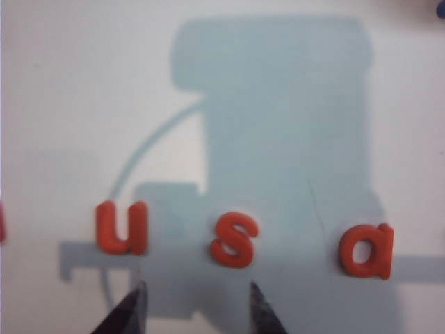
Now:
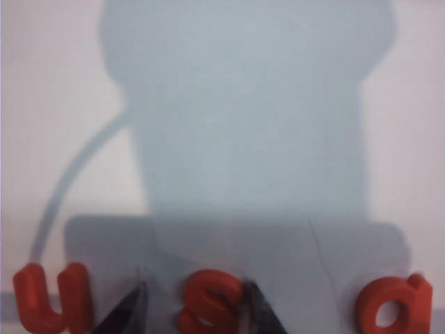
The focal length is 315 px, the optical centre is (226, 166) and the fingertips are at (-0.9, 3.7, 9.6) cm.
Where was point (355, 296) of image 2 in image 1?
[339, 238]
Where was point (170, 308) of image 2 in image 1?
[205, 239]
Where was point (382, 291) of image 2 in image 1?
[358, 233]
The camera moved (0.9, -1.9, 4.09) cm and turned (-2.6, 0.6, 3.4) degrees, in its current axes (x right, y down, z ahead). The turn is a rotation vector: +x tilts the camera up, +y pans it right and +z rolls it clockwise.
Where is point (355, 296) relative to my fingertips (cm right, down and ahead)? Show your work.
Match in image 1: (339, 238)
Lens distortion: small
With the camera's turn undone = (339, 238) rotated by (2.6, -0.6, -3.4) degrees = (338, 216)
Disparity in y = 216 - 296 = -80 px
Pixels from centre = 216 - 166 = 50 px
Depth = (focal length * move down - pixels from centre * move ahead) / disparity = (315 * (-1.9) - 50 * 4.09) / (-80) = (-598.5 - 204.5) / (-80) = -803 / (-80) = 10.0 cm
Right of the camera = (x - centre x) * depth / focal length = (355 - 226) * 10.0 / 315 = 4.1 cm
Down from the camera = (y - centre y) * depth / focal length = (296 - 166) * 10.0 / 315 = 4.1 cm
From the fingertips = (right, down, depth) - fingertips = (4.1, 4.1, 10.0) - (-0.9, 3.7, 9.6) = (5.0, 0.4, 0.4) cm
Between the fingers? maybe
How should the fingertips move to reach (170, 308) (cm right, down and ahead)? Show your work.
Match in image 1: (205, 239)
Lens distortion: small
With the camera's turn undone = (205, 239) rotated by (2.6, -0.6, -3.4) degrees = (206, 225)
Disparity in y = 225 - 308 = -83 px
Pixels from centre = 225 - 166 = 59 px
Depth = (focal length * move down - pixels from centre * move ahead) / disparity = (315 * (-1.9) - 59 * 4.09) / (-83) = (-598.5 - 241.31) / (-83) = -839.81 / (-83) = 10.1 cm
Right of the camera = (x - centre x) * depth / focal length = (170 - 226) * 10.1 / 315 = -1.8 cm
Down from the camera = (y - centre y) * depth / focal length = (308 - 166) * 10.1 / 315 = 4.6 cm
From the fingertips = (right, down, depth) - fingertips = (-1.8, 4.6, 10.1) - (-0.9, 3.7, 9.6) = (-0.9, 0.9, 0.5) cm
Between the fingers? yes
